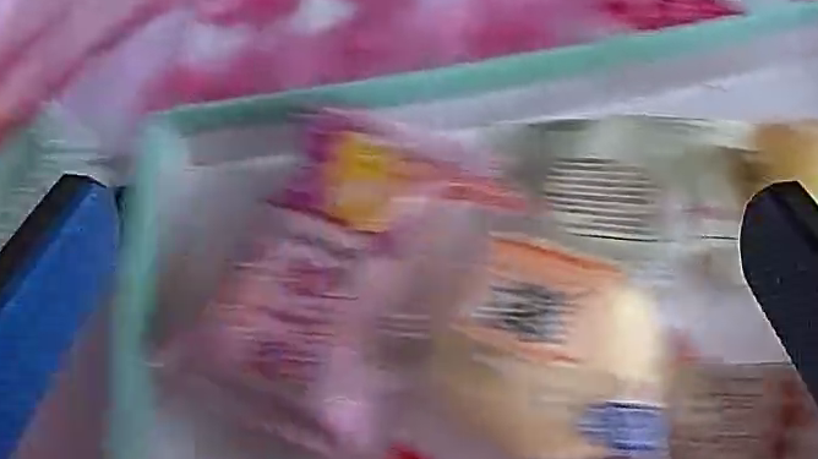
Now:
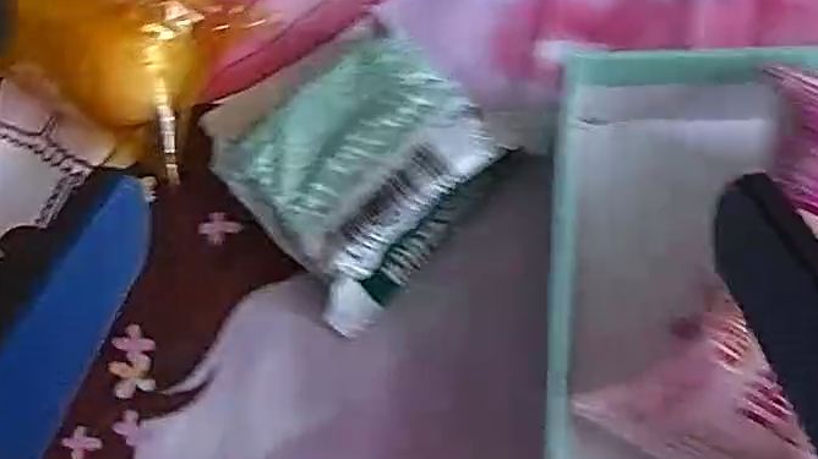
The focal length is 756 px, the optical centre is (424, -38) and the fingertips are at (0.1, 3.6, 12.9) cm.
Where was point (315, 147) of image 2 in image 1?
out of view
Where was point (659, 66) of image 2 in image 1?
[212, 115]
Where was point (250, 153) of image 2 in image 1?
out of view
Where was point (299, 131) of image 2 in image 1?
out of view
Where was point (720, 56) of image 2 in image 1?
[261, 100]
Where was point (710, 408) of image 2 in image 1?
[224, 359]
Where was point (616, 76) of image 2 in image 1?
[188, 127]
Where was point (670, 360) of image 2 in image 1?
[194, 327]
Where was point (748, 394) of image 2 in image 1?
[252, 348]
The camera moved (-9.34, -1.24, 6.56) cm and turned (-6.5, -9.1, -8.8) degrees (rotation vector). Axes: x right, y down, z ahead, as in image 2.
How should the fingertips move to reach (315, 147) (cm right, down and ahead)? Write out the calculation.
Match in image 1: out of view, so can't triangulate
Estimated depth: about 18.4 cm
Right of the camera = (x - centre x) * depth / focal length = (315 - 424) * 18.4 / 756 = -2.7 cm
Down from the camera = (y - centre y) * depth / focal length = (147 - (-38)) * 18.4 / 756 = 4.5 cm
Offset = (right, down, depth) - fingertips = (-2.7, 4.5, 18.4) - (0.1, 3.6, 12.9) = (-2.8, 0.9, 5.5) cm
Between the fingers? no
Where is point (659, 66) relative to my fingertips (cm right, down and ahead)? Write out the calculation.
Match in image 1: (212, 115)
Lens distortion: small
Without the rotation = (212, 115) rotated by (6.5, 9.1, 8.8) degrees = (325, 1)
Disparity in x = 325 - 659 = -334 px
Pixels from centre = 325 - 424 = -99 px
Depth = (focal length * move right - pixels from centre * move ahead) / disparity = (756 * (-9.34) - (-99) * 6.56) / (-334) = (-7061.04 - (-649.44)) / (-334) = -6411.6 / (-334) = 19.2 cm
Right of the camera: about 6.2 cm
Down from the camera: about 2.8 cm
Offset = (right, down, depth) - fingertips = (6.2, 2.8, 19.2) - (0.1, 3.6, 12.9) = (6.1, -0.8, 6.3) cm
Between the fingers? no
